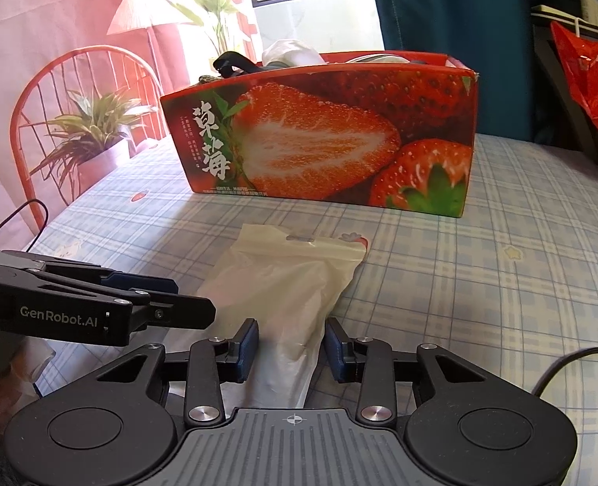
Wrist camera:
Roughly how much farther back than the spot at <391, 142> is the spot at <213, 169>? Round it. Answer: 9 centimetres.
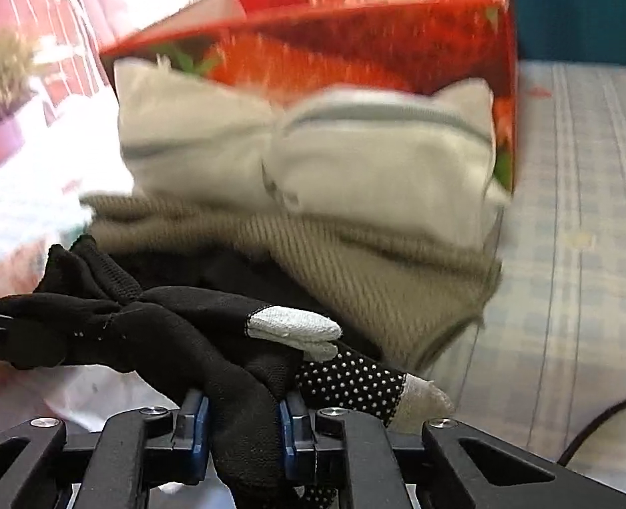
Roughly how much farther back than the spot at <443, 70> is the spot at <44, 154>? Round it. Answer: 31 centimetres.
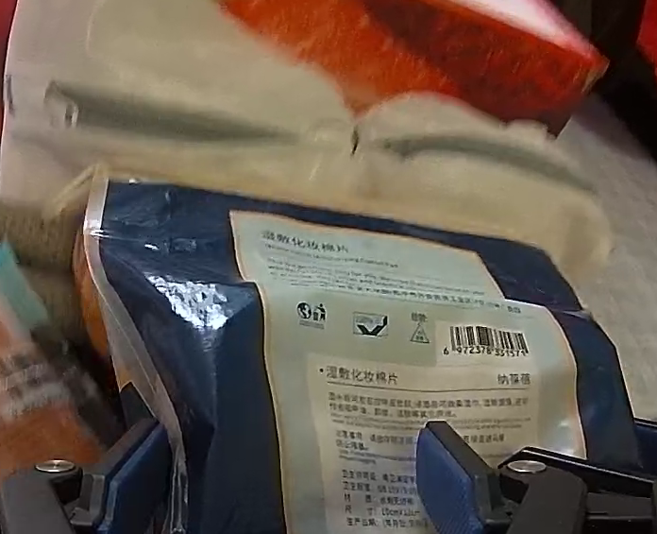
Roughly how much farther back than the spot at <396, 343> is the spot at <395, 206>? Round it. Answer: 11 centimetres.
